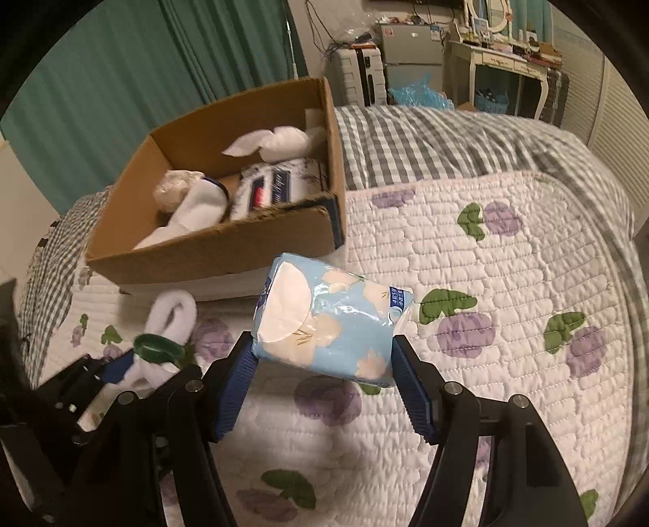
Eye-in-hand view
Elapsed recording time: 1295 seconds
the depth at the light blue tissue pack at (329, 324)? Answer in a sentence. -> The range from the camera to the light blue tissue pack at (329, 324) is 10.3 centimeters.
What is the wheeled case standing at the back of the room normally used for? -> It is used for carrying clothes and belongings when travelling.
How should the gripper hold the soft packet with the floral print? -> Gently, without squeezing it hard.
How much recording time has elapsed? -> 1295 seconds
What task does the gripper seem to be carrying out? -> It seems to be moving a soft packet between the bed and a box.
Work out whether the spot at pixel (414, 185) or the white quilt at (467, 251) is the more distant one. Answer in a sentence. -> Of the spot at pixel (414, 185) and the white quilt at (467, 251), the camera is farther from the spot at pixel (414, 185).
